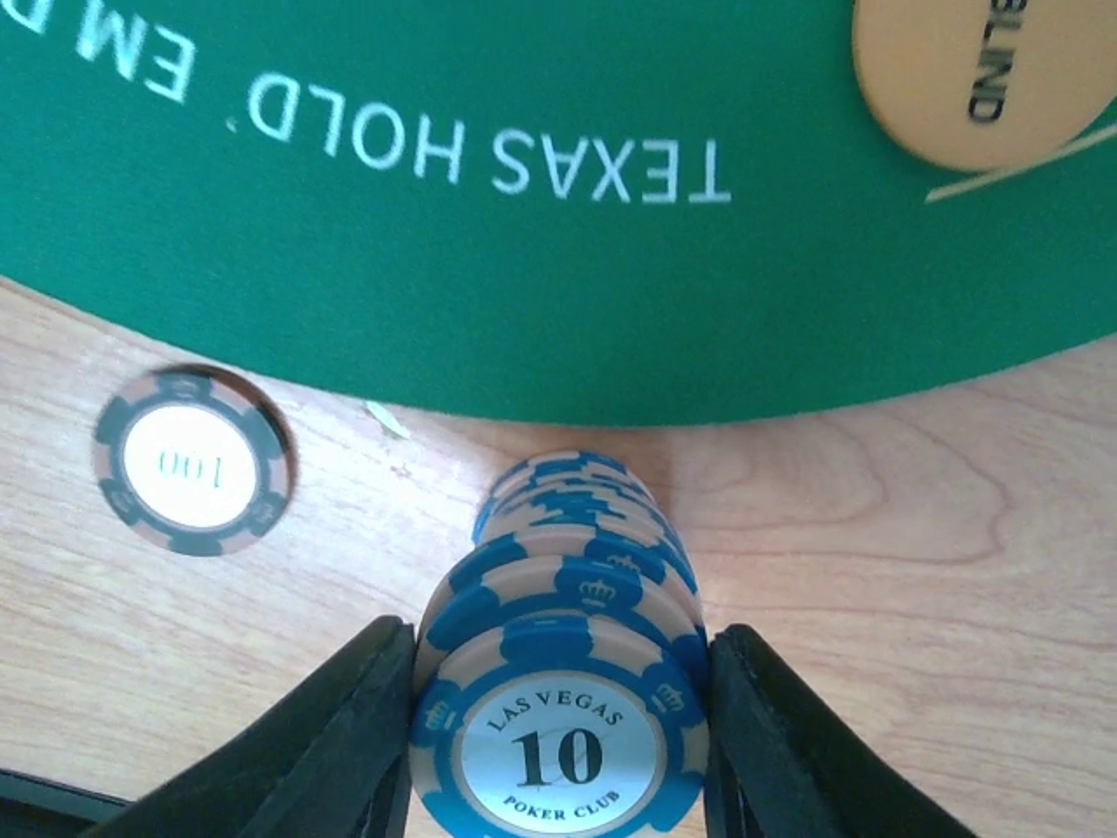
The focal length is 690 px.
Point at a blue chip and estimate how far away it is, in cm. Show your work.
Pixel: (561, 725)
Edge pixels: (412, 727), (705, 727)
Apparent span = 705 - 412 = 293 px
True span ≈ 3.6 cm
Depth = focal length * true span / apparent span = 690 * 3.6 / 293 = 8.5 cm
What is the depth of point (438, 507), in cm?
14.3
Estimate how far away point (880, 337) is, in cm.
13.1
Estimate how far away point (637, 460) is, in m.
0.14
